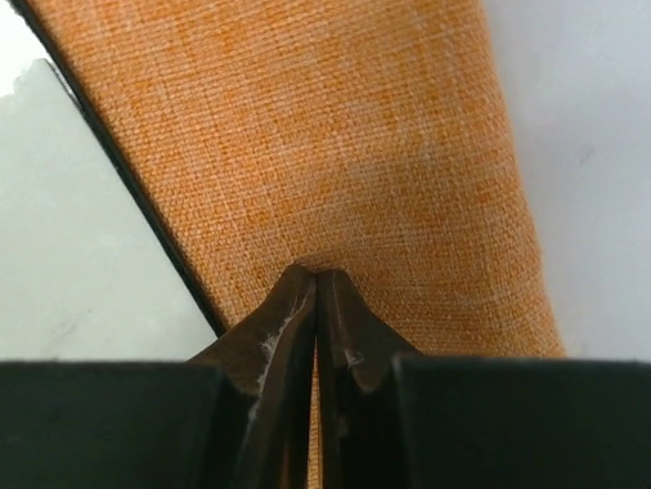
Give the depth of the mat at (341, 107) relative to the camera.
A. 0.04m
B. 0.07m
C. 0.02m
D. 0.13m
D

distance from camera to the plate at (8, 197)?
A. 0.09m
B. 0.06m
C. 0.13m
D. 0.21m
C

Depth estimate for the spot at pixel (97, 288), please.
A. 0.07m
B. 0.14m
B

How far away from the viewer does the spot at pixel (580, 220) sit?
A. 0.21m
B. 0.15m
B

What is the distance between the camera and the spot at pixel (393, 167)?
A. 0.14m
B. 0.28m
A

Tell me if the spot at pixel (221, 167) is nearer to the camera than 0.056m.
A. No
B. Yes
A

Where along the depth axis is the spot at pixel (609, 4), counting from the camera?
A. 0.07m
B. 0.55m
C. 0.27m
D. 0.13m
D

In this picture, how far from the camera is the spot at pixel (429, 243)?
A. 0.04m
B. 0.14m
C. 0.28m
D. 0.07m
B

